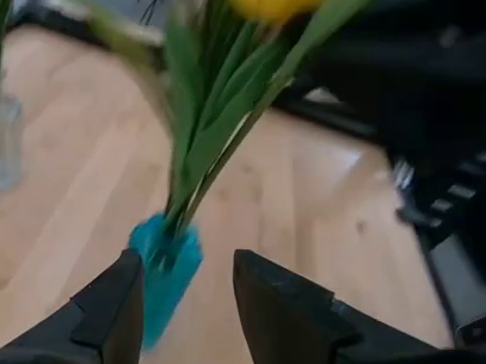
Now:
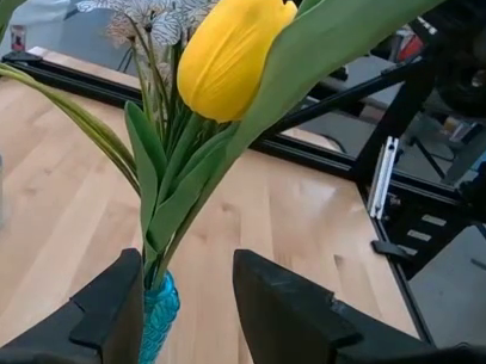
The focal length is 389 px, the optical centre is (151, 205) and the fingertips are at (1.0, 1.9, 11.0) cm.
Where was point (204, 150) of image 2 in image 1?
[251, 67]
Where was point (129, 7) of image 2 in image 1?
out of view
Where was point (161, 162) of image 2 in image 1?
[200, 86]
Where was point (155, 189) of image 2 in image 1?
[192, 119]
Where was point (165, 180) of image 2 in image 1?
[209, 103]
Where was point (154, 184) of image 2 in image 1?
[191, 114]
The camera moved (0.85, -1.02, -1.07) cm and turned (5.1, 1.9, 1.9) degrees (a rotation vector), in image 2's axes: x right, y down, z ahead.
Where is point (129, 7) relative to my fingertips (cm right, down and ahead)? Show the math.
In image 1: out of view, so can't triangulate
Depth by eye ≈ 15.9 cm
Right of the camera = (x - centre x) × depth / focal length = (129 - 151) × 15.9 / 389 = -0.9 cm
Down from the camera = (y - centre y) × depth / focal length = (7 - 205) × 15.9 / 389 = -8.1 cm
Offset = (right, down, depth) - fingertips = (-0.9, -8.1, 15.9) - (1.0, 1.9, 11.0) = (-1.9, -10.0, 4.9) cm
Would the fingertips close on that exact spot? no
